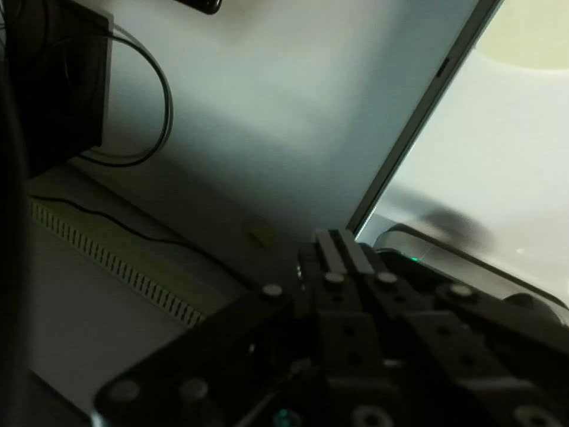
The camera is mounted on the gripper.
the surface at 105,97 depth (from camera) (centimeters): 76.8
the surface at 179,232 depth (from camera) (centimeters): 85.5
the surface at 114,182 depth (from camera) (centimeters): 86.8
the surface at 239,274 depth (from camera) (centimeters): 81.0
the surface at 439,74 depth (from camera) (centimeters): 52.6
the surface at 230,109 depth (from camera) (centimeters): 66.9
